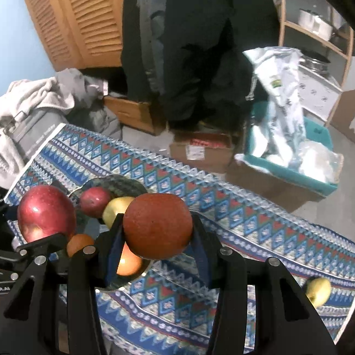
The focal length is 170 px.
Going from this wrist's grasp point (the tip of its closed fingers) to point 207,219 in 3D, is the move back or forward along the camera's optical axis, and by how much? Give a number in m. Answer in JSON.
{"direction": "forward", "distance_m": 0.171}

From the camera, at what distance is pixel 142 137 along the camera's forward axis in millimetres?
930

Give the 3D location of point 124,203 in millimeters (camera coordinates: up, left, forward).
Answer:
(-47, 96, 294)

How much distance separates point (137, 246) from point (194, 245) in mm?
34

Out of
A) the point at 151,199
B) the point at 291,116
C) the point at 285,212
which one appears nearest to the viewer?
the point at 151,199

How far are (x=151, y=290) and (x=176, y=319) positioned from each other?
7.2 centimetres

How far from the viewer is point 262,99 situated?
456 millimetres

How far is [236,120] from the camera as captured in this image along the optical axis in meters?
0.54

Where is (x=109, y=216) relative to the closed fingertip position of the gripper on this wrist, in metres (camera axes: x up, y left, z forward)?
(-0.035, 0.107, 0.153)

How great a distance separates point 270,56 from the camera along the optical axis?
29.0 cm

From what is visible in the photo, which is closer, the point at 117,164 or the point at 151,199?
the point at 151,199

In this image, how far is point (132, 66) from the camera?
0.47m

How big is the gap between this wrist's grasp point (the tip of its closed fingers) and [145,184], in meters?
0.25

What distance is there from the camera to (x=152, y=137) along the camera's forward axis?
3.039ft

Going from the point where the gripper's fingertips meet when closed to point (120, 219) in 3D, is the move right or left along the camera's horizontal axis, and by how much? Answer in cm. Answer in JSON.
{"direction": "left", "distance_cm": 2.1}

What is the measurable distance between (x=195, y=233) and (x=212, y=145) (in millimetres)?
668

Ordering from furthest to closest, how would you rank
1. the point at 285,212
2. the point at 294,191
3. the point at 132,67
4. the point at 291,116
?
the point at 132,67
the point at 294,191
the point at 291,116
the point at 285,212

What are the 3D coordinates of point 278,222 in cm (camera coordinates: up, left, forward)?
(-8.9, -20.9, 29.2)

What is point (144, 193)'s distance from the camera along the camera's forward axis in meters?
0.31

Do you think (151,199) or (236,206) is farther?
(236,206)

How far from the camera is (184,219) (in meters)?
0.10

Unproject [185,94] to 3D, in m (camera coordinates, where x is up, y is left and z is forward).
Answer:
(0.249, -0.030, 0.462)

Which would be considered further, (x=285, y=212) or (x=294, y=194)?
(x=294, y=194)

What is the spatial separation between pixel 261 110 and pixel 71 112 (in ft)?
2.66

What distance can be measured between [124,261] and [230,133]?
0.66 meters

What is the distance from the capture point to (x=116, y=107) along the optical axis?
2.754 feet

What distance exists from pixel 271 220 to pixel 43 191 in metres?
0.37
